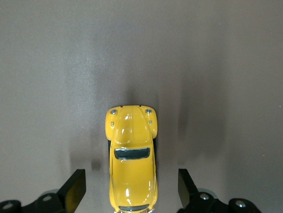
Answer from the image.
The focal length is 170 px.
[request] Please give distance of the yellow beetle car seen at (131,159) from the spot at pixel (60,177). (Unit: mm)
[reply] 81 millimeters.
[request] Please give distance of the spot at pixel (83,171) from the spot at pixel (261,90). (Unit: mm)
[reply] 191 millimeters.
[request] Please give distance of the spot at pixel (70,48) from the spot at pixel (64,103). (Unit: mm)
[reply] 52 millimeters.
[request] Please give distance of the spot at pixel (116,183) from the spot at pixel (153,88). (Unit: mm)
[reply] 92 millimeters.
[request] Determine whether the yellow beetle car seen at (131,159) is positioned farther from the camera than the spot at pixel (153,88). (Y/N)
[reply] N.
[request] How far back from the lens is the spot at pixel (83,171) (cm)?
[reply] 14.9 centimeters.
